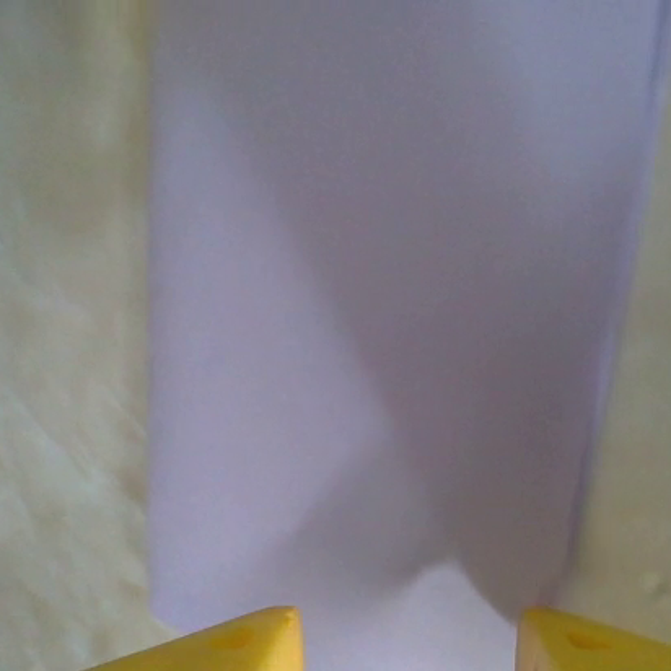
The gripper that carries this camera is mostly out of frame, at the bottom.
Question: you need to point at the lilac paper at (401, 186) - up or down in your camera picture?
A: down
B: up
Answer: B

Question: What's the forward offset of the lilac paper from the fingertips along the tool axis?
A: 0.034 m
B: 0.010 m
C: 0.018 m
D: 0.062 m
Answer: A

